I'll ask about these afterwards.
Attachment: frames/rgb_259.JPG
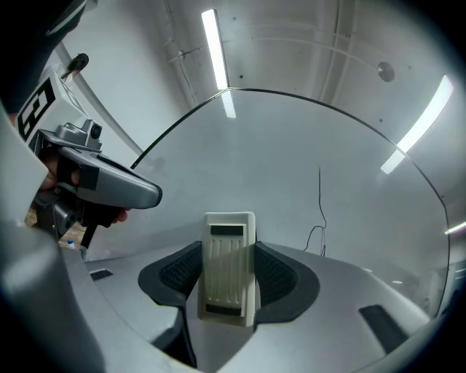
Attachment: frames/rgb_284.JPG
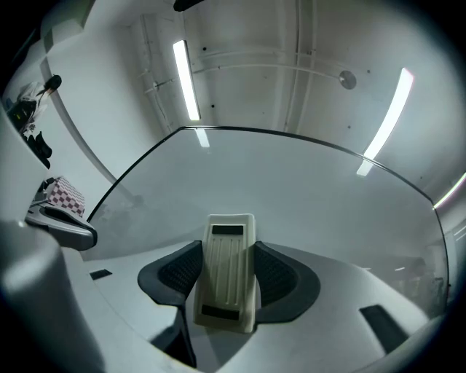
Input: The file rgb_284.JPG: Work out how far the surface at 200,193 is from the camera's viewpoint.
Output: 17.5 centimetres
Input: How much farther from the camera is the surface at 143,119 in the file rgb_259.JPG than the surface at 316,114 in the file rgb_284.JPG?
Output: 33.9 centimetres
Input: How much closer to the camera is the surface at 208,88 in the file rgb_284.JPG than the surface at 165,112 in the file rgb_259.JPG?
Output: 44.5 centimetres
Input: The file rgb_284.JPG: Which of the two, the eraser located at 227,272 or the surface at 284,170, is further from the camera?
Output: The surface at 284,170
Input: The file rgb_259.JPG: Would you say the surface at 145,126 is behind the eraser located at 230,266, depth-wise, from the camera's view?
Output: Yes
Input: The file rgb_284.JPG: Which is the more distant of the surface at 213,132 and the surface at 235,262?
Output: The surface at 213,132
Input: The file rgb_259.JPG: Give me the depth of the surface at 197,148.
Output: 21.6 centimetres
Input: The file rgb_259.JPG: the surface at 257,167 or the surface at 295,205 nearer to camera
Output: The surface at 295,205
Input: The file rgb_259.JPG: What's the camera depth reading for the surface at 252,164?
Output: 17.5 centimetres
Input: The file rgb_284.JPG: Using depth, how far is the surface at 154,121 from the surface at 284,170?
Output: 306.4 centimetres
